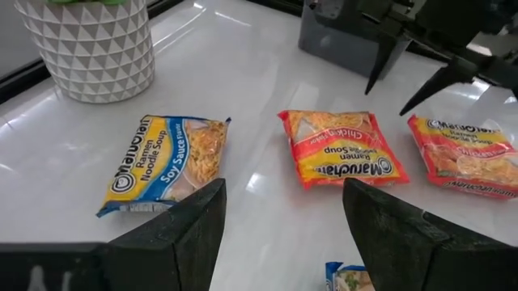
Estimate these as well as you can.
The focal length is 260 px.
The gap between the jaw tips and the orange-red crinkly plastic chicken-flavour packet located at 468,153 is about 14 inches.
